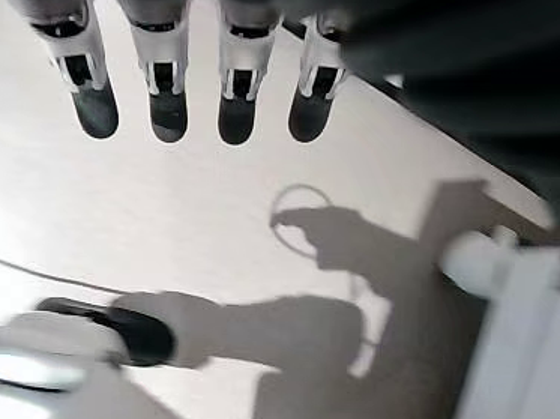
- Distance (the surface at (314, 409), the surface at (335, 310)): 15.7cm
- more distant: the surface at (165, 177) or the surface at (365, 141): The surface at (365, 141)
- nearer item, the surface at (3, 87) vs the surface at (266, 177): The surface at (3, 87)
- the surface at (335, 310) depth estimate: 74.1cm
